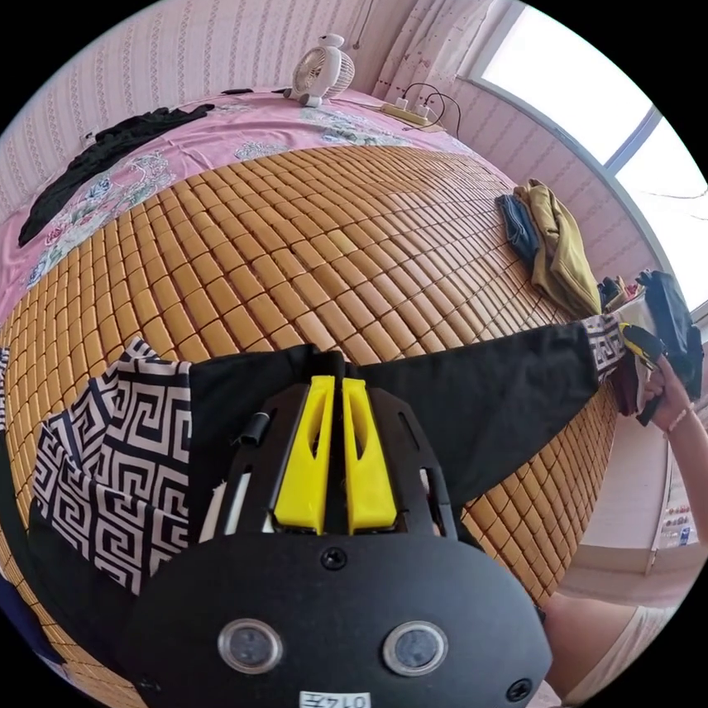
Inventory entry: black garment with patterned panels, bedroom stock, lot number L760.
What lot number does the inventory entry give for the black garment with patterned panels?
The lot number given for the garment is L760.
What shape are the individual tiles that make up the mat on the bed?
The tiles are rectangular.
I'd like to know the distance between the bamboo mat located at column 274, row 244 and pixel column 236, row 254. I need it in cm.
Around 4.6cm.
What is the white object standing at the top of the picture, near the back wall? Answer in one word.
Fan
how far is pixel column 368, row 204 from pixel column 170, row 420 in real life
I need it in cm.
Around 38.6cm.
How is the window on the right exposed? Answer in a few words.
Very bright and overexposed.
Given 10cm, is pixel column 236, row 254 nearer the camera than that? (yes/no)
No.
